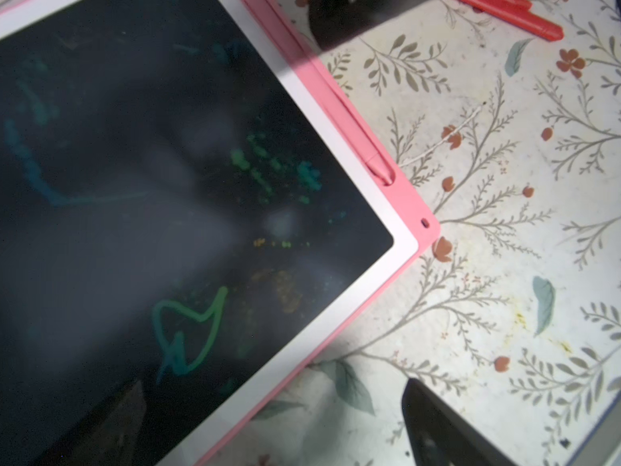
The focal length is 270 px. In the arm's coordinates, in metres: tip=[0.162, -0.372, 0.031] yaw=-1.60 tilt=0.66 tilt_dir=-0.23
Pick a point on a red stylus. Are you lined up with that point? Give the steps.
Red stylus: pixel (533, 25)
Going straight down, the gripper lands at: (266, 379)
Gap right in the image ~ 0.155 m
Gap up in the image ~ 0.174 m
Image right, in the arm's axes = (cos(yaw), sin(yaw)) = (cos(-1.60), sin(-1.60)) = (-0.029, -1.000)
Image up, in the arm's axes = (-sin(yaw), cos(yaw)) = (1.000, -0.029)
Move = gap right * image right + gap up * image up = 0.155 * (-0.029, -1.000) + 0.174 * (1.000, -0.029) = (0.170, -0.160) m
New position = tip + move = (0.162, -0.372) + (0.170, -0.160) = (0.332, -0.532) m
Length of the move = sqrt(0.170**2 + (-0.160)**2) = 0.233 m
Lined up (within 0.02 m)? 0.233 >= 0.02, so no
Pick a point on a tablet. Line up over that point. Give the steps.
Tablet: pixel (141, 218)
Going straight down, the gripper lands at: (266, 379)
Gap right in the image ~ -0.051 m
Gap up in the image ~ 0.060 m
Image right, in the arm's axes = (cos(yaw), sin(yaw)) = (cos(-1.60), sin(-1.60)) = (-0.029, -1.000)
Image up, in the arm's axes = (-sin(yaw), cos(yaw)) = (1.000, -0.029)
Move = gap right * image right + gap up * image up = -0.051 * (-0.029, -1.000) + 0.060 * (1.000, -0.029) = (0.061, 0.049) m
New position = tip + move = (0.162, -0.372) + (0.061, 0.049) = (0.223, -0.323) m
Length of the move = sqrt(0.061**2 + 0.049**2) = 0.078 m
Lined up before the move (within 0.02 m)? 0.078 >= 0.02, so no
